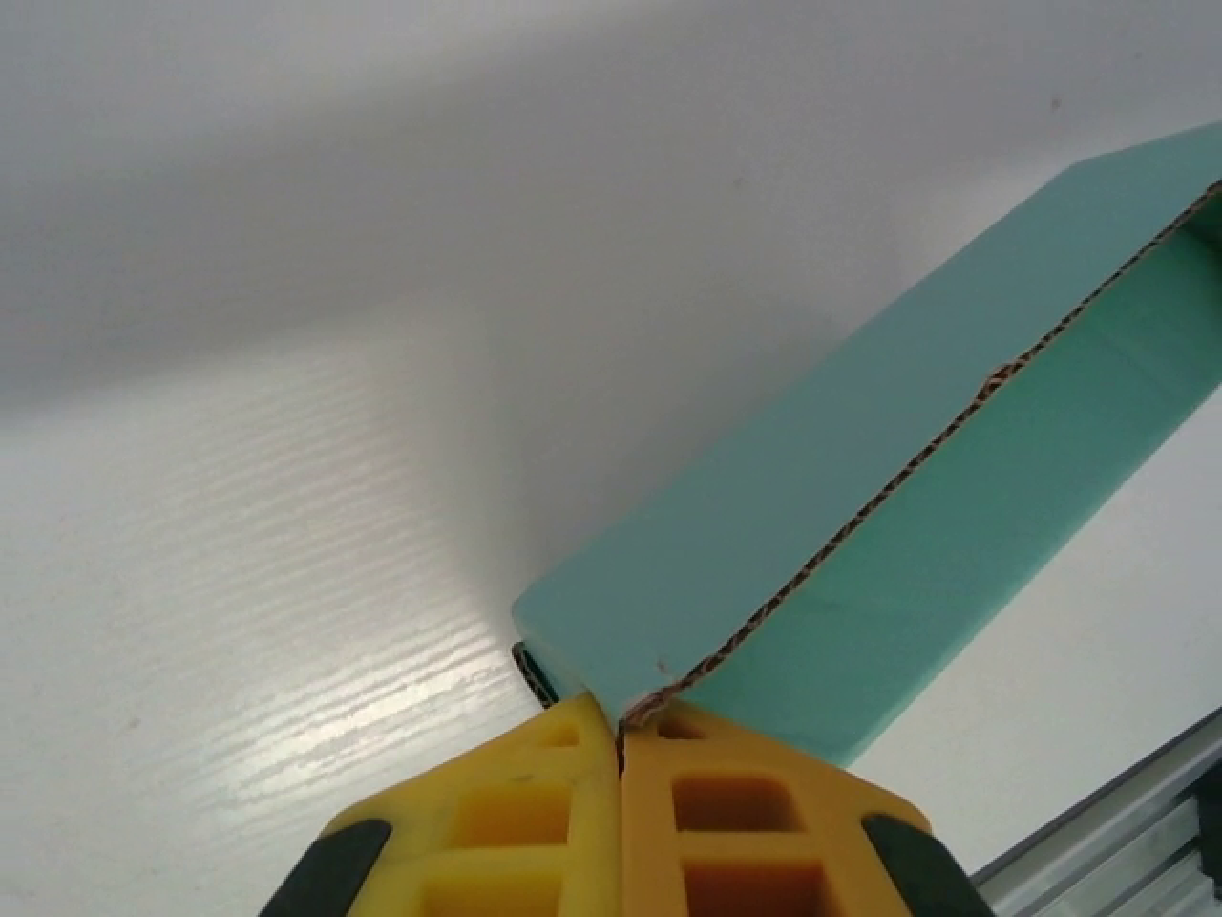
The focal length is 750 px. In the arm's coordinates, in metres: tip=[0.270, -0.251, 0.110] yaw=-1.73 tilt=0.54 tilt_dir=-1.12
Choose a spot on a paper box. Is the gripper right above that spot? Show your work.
Paper box: at (812, 491)
Where the gripper would land: (443, 546)
Gap right in the picture ≈ 0.026 m
Gap up in the picture ≈ 0.029 m
Picture right, in the arm's axes = (cos(yaw), sin(yaw)) = (cos(-1.73), sin(-1.73)) = (-0.159, -0.987)
Picture up, in the arm's axes = (-sin(yaw), cos(yaw)) = (0.987, -0.159)
Move = gap right * picture right + gap up * picture up = 0.026 * (-0.159, -0.987) + 0.029 * (0.987, -0.159) = (0.024, -0.030) m
New position = tip + move = (0.270, -0.251) + (0.024, -0.030) = (0.294, -0.281) m
Distance to move = sqrt(0.024^2 + (-0.030)^2) = 0.038 m
Lined up (within 0.02 m)? 0.038 >= 0.02, so no
